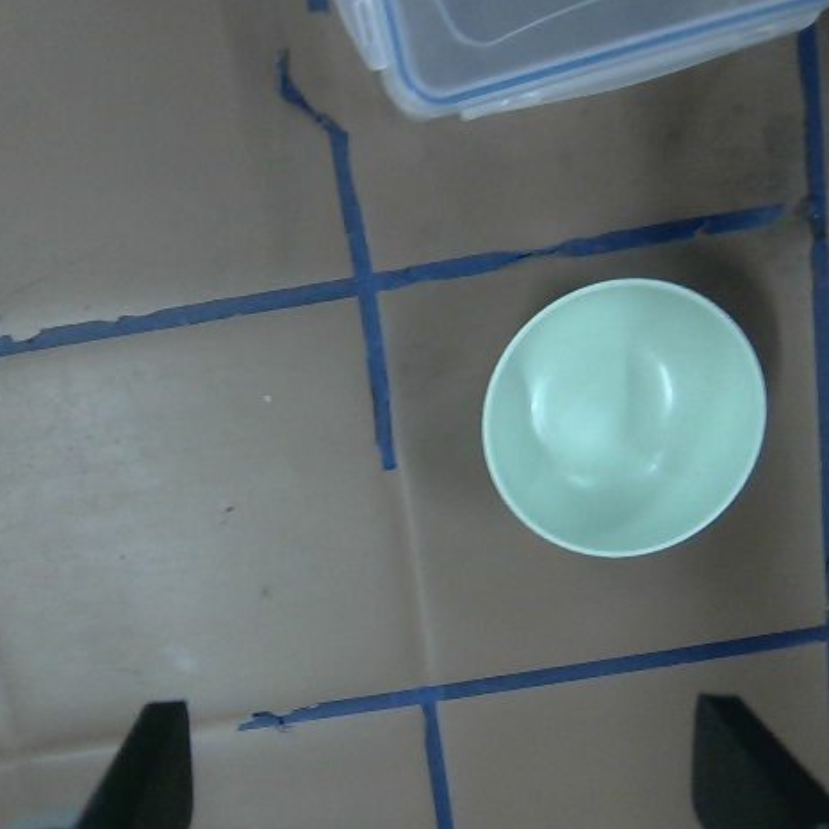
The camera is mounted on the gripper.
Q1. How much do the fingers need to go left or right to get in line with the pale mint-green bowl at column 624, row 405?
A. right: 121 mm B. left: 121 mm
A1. A. right: 121 mm

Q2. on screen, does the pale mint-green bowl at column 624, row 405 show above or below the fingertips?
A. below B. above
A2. B. above

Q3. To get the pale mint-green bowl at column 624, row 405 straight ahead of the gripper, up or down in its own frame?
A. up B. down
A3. A. up

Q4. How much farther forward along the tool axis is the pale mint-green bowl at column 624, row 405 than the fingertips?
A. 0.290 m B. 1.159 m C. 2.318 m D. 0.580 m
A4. A. 0.290 m

